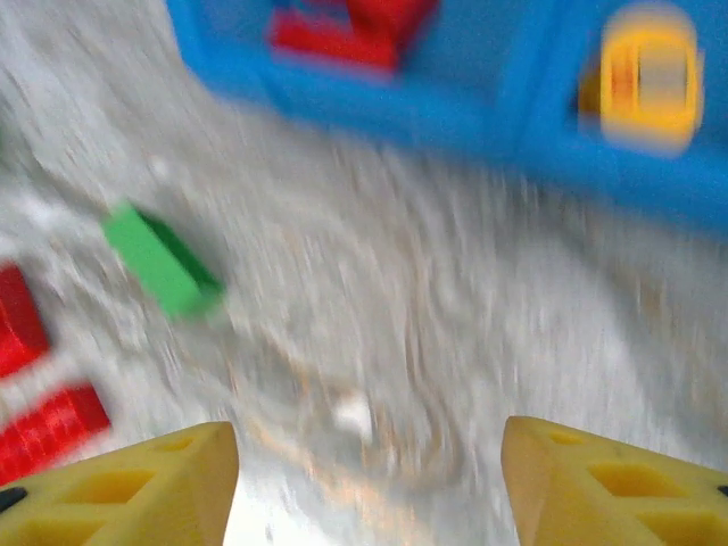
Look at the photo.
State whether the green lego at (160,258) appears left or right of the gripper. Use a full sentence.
Measured against the claw, the green lego at (160,258) lies left.
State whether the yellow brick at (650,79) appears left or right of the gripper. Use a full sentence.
Measured against the claw, the yellow brick at (650,79) lies right.
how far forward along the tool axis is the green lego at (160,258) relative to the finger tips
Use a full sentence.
Ignoring sideways offset, the green lego at (160,258) is ahead of the fingertips along the approach axis by 13 cm.
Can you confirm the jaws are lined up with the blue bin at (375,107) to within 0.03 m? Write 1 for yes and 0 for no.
0
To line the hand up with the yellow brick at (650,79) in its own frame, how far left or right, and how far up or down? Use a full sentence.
The in-plane displacement from the gripper axis to the yellow brick at (650,79) amounts to 12 cm right and 7 cm up.
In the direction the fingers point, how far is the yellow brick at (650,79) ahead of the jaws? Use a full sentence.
The along-axis distance from the fingertips to the yellow brick at (650,79) works out to 14 cm.
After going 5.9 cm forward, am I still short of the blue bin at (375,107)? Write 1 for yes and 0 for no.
1
